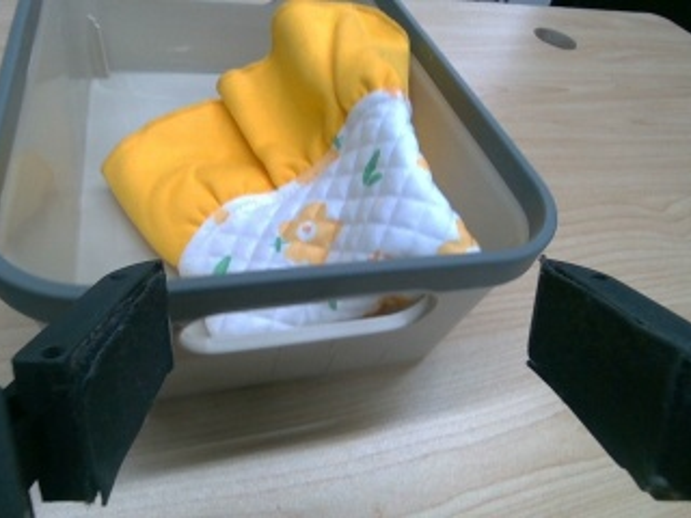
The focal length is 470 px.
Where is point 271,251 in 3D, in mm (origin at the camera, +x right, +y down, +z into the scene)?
(-32, -3, 199)

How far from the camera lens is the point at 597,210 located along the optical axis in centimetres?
34.4

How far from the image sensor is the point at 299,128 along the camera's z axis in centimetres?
22.9

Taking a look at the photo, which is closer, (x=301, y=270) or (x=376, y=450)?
(x=301, y=270)

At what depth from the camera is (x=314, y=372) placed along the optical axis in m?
0.199

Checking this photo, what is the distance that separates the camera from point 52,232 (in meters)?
0.186

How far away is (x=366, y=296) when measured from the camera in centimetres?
14.5

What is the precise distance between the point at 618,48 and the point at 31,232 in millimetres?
627

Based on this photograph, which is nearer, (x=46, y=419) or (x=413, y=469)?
(x=46, y=419)

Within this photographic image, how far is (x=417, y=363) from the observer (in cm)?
22.9

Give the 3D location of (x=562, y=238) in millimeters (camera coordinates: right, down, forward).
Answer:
(138, -13, 314)

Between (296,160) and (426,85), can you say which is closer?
(296,160)

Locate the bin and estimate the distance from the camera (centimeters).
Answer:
[493,162], 20.7 centimeters

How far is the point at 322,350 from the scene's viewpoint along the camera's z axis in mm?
177

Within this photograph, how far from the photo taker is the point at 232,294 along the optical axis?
126mm

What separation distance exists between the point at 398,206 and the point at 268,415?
101 millimetres

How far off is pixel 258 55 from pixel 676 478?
0.341m

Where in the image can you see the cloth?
(299, 162)

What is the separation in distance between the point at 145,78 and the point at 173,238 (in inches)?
6.72
